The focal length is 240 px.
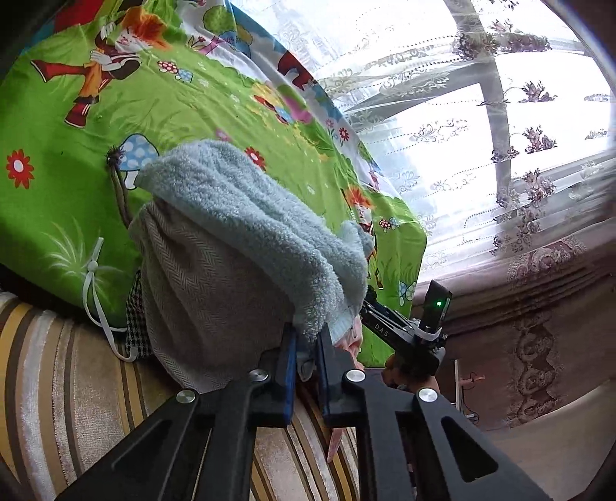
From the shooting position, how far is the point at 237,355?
0.394 ft

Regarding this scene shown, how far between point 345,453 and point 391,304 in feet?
1.34

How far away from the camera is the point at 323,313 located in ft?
0.35

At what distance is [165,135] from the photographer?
0.19 m

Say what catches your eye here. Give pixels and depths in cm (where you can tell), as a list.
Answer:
- striped cushion (77, 404)
- light blue towel (246, 216): 10.0 cm
- green cartoon sheet (77, 173)
- checked cloth (134, 320): 12.1 cm
- white cord (100, 310)
- beige herringbone cloth (208, 293): 10.6 cm

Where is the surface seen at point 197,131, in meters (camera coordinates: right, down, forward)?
(-0.124, -0.156, 0.225)

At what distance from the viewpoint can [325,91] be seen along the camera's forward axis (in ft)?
1.74

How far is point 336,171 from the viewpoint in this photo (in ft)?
1.70

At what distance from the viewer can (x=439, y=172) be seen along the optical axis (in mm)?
720

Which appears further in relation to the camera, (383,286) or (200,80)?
(383,286)

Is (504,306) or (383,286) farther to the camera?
(504,306)

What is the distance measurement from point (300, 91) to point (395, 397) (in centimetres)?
64.4

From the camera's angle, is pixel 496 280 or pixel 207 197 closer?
pixel 207 197

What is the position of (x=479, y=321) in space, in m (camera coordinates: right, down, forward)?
(1.340, 0.425, 1.405)

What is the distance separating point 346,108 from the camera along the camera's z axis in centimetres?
57.6

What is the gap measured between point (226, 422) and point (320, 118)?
25.82 inches

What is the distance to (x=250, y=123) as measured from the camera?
0.31 metres

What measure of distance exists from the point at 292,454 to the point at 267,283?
5.16 inches
